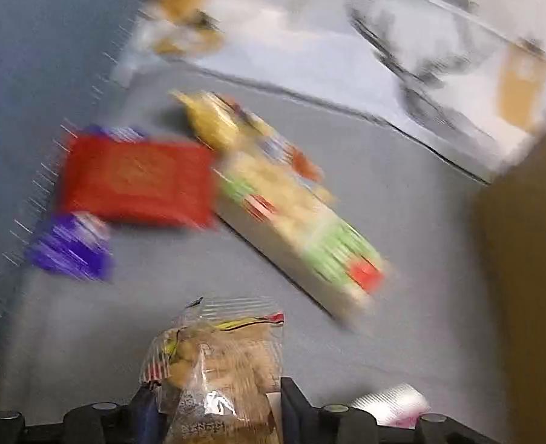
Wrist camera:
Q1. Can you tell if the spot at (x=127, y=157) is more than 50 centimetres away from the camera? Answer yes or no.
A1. no

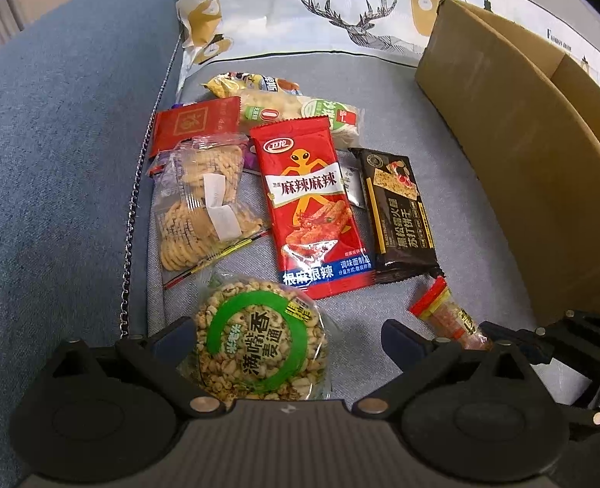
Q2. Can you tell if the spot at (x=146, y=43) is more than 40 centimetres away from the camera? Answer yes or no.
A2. no

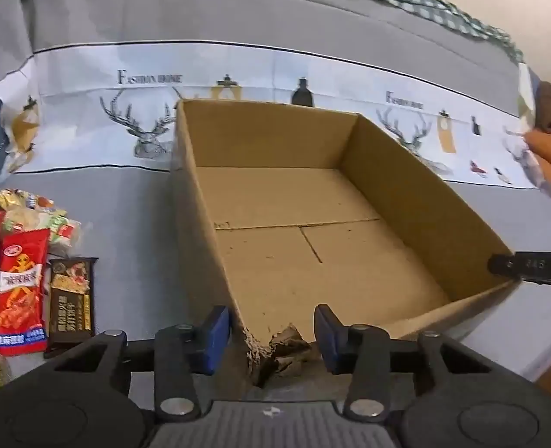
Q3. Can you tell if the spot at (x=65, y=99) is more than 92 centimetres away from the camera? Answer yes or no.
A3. no

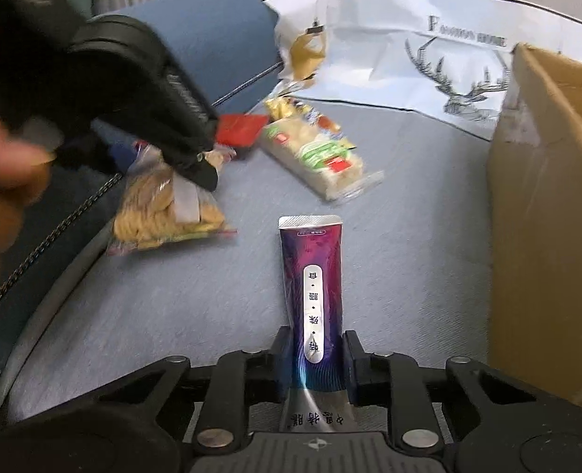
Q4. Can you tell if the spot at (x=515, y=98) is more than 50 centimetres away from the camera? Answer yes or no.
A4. no

